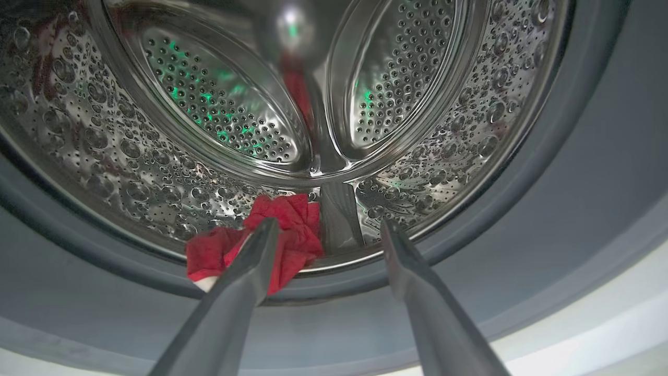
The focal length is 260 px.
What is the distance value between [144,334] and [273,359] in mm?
79

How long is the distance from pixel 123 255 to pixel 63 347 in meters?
0.07

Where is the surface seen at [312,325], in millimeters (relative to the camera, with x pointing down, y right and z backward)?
(97, -14, -178)

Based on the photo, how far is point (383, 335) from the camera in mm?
161

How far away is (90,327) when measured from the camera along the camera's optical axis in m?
0.14

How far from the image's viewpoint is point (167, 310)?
16.8 centimetres

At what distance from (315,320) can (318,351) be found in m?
0.02

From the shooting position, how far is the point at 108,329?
0.464 ft

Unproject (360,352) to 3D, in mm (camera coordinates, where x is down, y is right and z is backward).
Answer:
(102, 17, -156)

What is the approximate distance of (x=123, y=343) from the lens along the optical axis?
0.14m

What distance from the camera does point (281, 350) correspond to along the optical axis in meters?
0.17

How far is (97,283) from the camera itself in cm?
15.5

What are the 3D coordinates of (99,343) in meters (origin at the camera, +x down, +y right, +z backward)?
(0.086, -0.129, -0.134)

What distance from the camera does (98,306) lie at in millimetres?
146

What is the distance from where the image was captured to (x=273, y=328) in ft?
0.59
